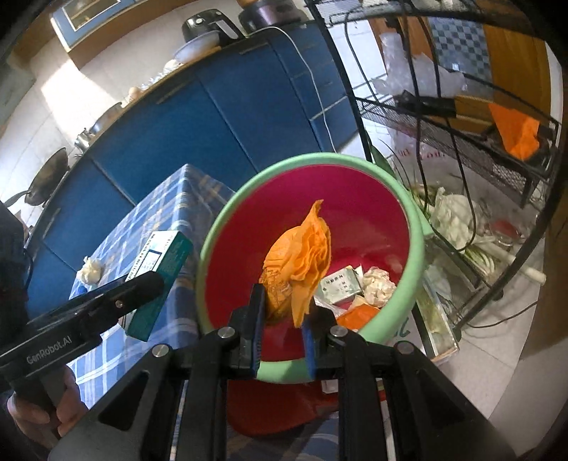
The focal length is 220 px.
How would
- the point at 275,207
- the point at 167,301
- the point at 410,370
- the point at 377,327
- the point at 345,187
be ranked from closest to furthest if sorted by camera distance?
the point at 410,370
the point at 377,327
the point at 167,301
the point at 345,187
the point at 275,207

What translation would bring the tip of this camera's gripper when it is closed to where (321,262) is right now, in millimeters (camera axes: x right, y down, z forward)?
(15, -25, -41)

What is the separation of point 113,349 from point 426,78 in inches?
25.49

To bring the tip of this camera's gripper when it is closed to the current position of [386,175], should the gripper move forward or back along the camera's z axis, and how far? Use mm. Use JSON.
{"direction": "forward", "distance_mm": 64}

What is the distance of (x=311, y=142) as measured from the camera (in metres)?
1.094

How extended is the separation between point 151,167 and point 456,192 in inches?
36.62

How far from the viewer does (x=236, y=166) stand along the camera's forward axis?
2.956ft

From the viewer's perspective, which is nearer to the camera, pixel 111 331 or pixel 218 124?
pixel 111 331

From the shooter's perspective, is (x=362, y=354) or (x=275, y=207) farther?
(x=275, y=207)

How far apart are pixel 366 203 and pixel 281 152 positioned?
0.843 meters

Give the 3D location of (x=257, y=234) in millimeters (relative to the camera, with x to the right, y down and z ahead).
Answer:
(-36, 0, 325)

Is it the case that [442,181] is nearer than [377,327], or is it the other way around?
[377,327]

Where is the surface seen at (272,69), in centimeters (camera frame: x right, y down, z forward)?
(-4.2, -76.0, 79.0)

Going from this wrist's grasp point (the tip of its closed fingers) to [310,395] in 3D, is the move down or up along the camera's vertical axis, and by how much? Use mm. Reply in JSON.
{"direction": "down", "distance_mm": 221}

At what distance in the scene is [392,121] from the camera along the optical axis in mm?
332

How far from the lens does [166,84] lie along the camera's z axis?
0.573 m

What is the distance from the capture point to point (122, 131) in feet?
1.814

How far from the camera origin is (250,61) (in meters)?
0.714

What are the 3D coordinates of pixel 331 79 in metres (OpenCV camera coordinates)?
(0.284, -0.892, 0.996)

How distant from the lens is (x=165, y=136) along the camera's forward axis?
2.186ft

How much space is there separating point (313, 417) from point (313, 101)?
1245 mm

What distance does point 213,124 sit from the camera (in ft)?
2.493

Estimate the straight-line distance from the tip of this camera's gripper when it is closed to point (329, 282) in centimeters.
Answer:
30.5

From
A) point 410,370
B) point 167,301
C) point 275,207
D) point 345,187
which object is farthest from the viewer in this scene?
point 275,207

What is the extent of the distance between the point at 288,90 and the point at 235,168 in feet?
1.530

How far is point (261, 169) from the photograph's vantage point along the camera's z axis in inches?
38.49

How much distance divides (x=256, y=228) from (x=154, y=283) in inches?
7.96
